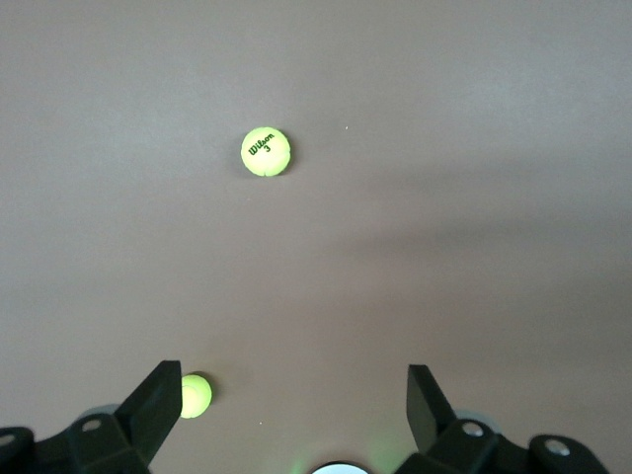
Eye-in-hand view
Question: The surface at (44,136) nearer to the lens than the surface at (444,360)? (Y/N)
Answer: Y.

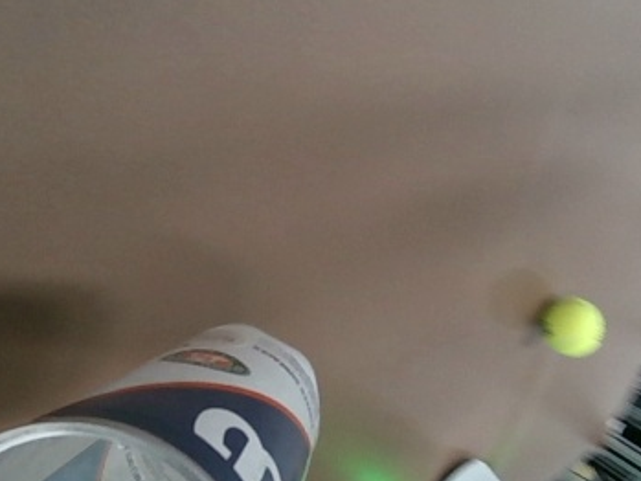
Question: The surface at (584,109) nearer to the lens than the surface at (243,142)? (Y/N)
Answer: N.

